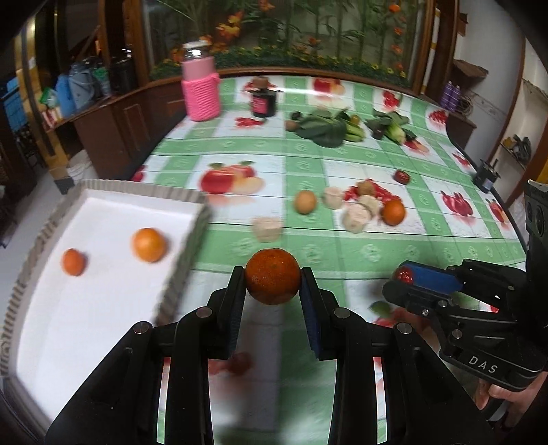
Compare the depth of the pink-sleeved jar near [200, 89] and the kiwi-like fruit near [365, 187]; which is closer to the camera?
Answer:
The kiwi-like fruit
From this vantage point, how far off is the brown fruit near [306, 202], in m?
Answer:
0.230 meters
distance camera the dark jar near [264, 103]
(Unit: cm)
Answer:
39.6 centimeters
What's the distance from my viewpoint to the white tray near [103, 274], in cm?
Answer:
16.8 centimeters
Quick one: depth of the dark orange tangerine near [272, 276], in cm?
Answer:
10.6 centimeters
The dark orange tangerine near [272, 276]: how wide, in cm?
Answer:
3.0 centimeters
